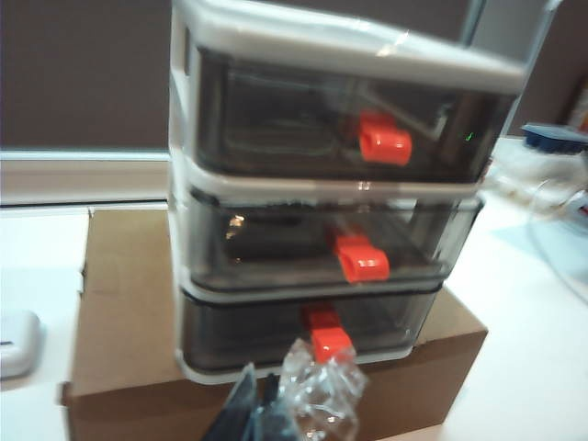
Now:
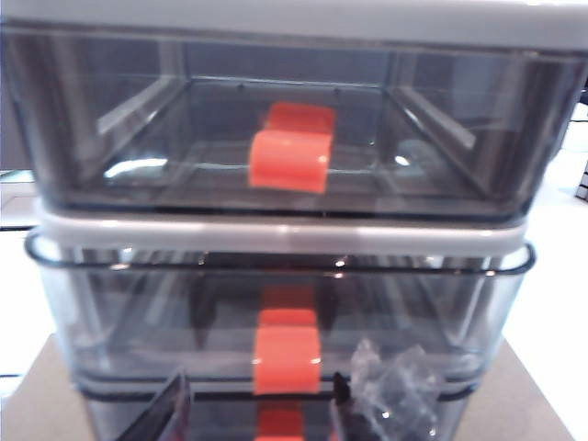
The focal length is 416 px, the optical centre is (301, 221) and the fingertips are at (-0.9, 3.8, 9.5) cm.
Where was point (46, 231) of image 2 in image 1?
[206, 185]
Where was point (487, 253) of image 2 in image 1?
[456, 199]
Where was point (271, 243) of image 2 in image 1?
[352, 194]
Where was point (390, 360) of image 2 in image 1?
[397, 272]
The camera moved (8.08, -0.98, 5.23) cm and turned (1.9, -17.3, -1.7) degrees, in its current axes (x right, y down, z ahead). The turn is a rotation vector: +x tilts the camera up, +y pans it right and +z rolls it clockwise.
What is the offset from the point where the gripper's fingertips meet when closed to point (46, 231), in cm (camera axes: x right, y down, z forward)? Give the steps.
In image 1: (206, 185)
Lens distortion: small
Without the rotation = (206, 185) rotated by (-1.9, 17.3, 1.7) degrees = (334, 199)
Shift in x = 334 - 46 = 288 px
Pixels from centre = 334 - 301 = 33 px
Depth = (focal length · move right - pixels from centre · move ahead) / shift = (416 · 8.08 - 33 · 5.23) / 288 = (3361.28 - 172.59) / 288 = 3188.69 / 288 = 11.1 cm
Right of the camera = (x - centre x) · depth / focal length = (46 - 301) · 11.1 / 416 = -6.8 cm
Down from the camera = (y - centre y) · depth / focal length = (231 - 221) · 11.1 / 416 = 0.3 cm
From the fingertips = (right, down, depth) - fingertips = (-6.8, 0.3, 11.1) - (-0.9, 3.8, 9.5) = (-5.9, -3.5, 1.6) cm
Would closing now pinch that exact spot? no
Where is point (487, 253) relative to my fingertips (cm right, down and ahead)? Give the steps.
In image 1: (456, 199)
Lens distortion: small
Without the rotation = (456, 199) rotated by (-1.9, 17.3, 1.7) degrees = (623, 218)
Shift in x = 623 - 487 = 136 px
Pixels from centre = 623 - 301 = 322 px
Depth = (focal length · move right - pixels from centre · move ahead) / shift = (416 · 8.08 - 322 · 5.23) / 136 = (3361.28 - 1684.06) / 136 = 1677.22 / 136 = 12.3 cm
Right of the camera = (x - centre x) · depth / focal length = (487 - 301) · 12.3 / 416 = 5.5 cm
Down from the camera = (y - centre y) · depth / focal length = (253 - 221) · 12.3 / 416 = 0.9 cm
From the fingertips = (right, down, depth) - fingertips = (5.5, 0.9, 12.3) - (-0.9, 3.8, 9.5) = (6.4, -2.9, 2.8) cm
Would closing now pinch that exact spot? no
